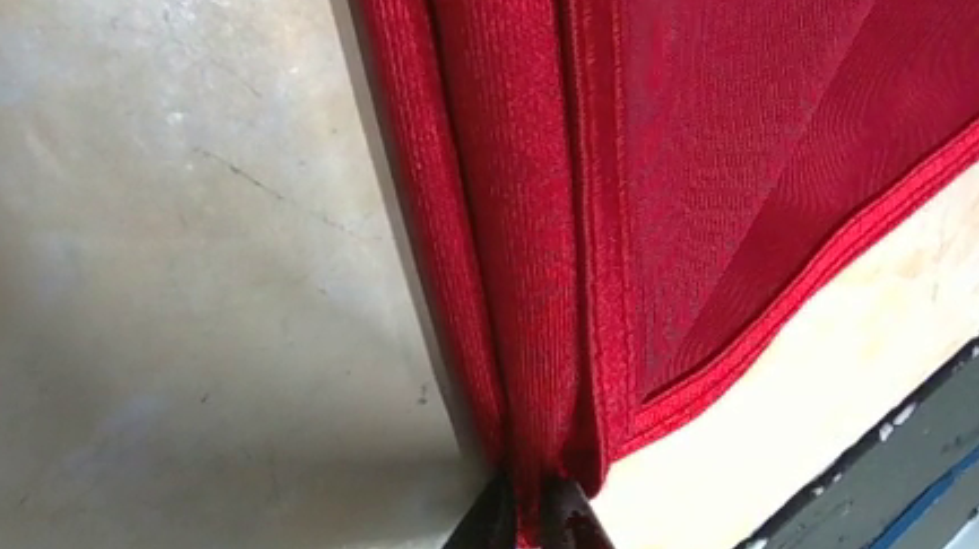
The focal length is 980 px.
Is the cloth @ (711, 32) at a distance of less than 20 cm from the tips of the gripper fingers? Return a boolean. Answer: True
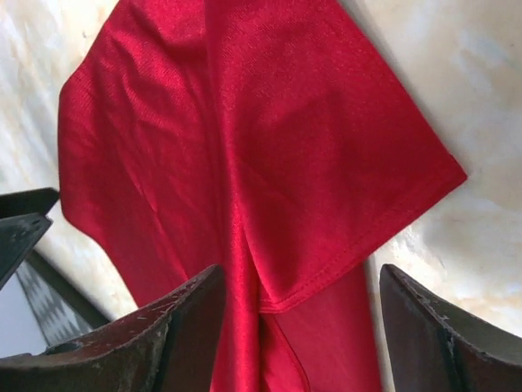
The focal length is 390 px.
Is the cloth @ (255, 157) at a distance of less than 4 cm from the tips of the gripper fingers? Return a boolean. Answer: False
